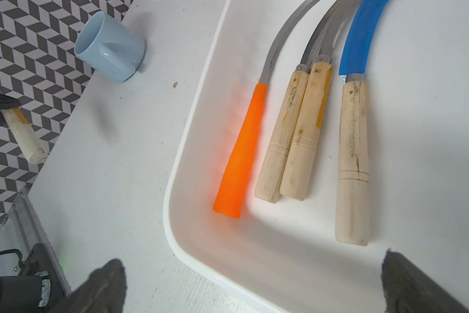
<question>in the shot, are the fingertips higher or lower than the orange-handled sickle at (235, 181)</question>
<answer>lower</answer>
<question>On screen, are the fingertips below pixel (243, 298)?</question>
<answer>no</answer>
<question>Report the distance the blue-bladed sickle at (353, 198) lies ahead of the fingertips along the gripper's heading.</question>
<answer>8.5 cm</answer>
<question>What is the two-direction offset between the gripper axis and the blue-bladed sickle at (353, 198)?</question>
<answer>right by 8.7 cm, then down by 4.4 cm</answer>
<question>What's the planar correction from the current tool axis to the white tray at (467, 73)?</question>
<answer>right by 17.9 cm, then up by 3.2 cm</answer>
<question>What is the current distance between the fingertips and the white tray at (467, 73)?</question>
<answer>22.5 cm</answer>
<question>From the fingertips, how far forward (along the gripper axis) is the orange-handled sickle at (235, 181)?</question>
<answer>14.6 cm</answer>
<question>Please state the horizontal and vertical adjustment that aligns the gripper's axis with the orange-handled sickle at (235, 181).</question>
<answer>left by 0.1 cm, then down by 8.0 cm</answer>
